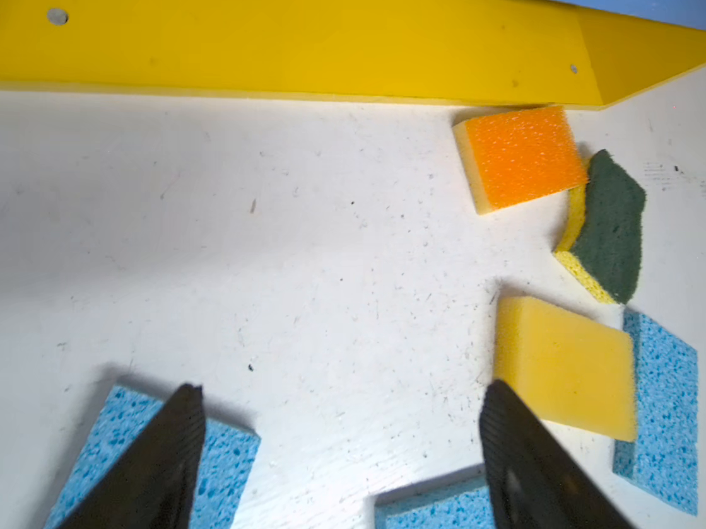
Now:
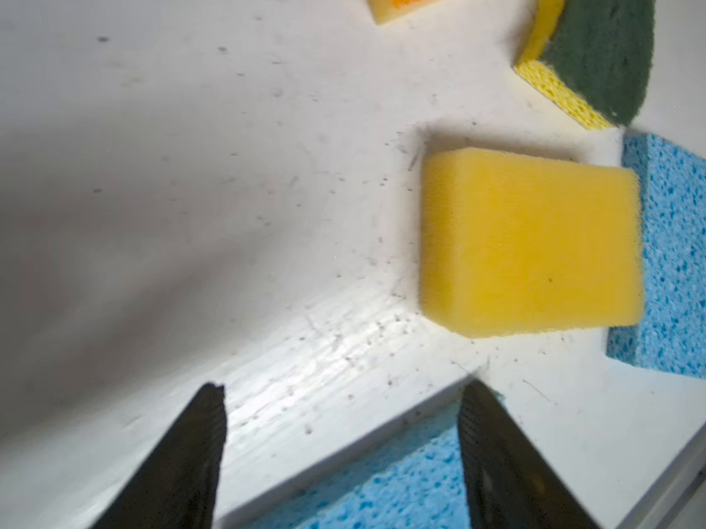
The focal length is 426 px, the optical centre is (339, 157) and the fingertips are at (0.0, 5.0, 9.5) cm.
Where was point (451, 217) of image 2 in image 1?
[517, 336]
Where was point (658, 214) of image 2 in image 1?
[648, 372]
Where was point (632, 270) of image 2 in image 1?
[628, 402]
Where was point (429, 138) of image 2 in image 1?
[502, 286]
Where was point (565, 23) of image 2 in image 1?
[585, 231]
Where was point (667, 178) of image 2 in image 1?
[654, 347]
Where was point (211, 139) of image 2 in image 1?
[393, 263]
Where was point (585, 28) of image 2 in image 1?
[598, 237]
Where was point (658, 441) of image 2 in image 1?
out of view
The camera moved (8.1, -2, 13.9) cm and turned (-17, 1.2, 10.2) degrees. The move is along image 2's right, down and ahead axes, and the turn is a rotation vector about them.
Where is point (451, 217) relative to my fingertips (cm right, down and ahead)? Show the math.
In image 1: (517, 336)
Lens distortion: small
Without the rotation = (517, 336) rotated by (17, -1.2, -10.2) degrees = (512, 170)
Disparity in x = 512 - 451 = 61 px
Pixels from centre = 512 - 339 = 173 px
Depth = (focal length · move right - pixels from centre · move ahead) / disparity = (426 · 8.1 - 173 · 13.9) / 61 = (3450.6 - 2404.7) / 61 = 1045.9 / 61 = 17.1 cm
Right of the camera = (x - centre x) · depth / focal length = (451 - 339) · 17.1 / 426 = 4.5 cm
Down from the camera = (y - centre y) · depth / focal length = (217 - 157) · 17.1 / 426 = 2.4 cm
From the fingertips = (right, down, depth) - fingertips = (4.5, 2.4, 17.1) - (0.0, 5.0, 9.5) = (4.5, -2.6, 7.6) cm
If I closed now, would that point be between the fingertips? no
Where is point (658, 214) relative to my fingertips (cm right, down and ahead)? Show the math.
In image 1: (648, 372)
Lens distortion: small, but non-square pixels can throw off triangulation
Estimated depth ≈ 23.6 cm
Right of the camera ≈ 17.7 cm
Down from the camera ≈ 3.0 cm
From the fingertips = (right, down, depth) - fingertips = (17.7, 3.0, 23.6) - (0.0, 5.0, 9.5) = (17.7, -2.0, 14.1) cm
If I closed now, would that point be between the fingertips? no
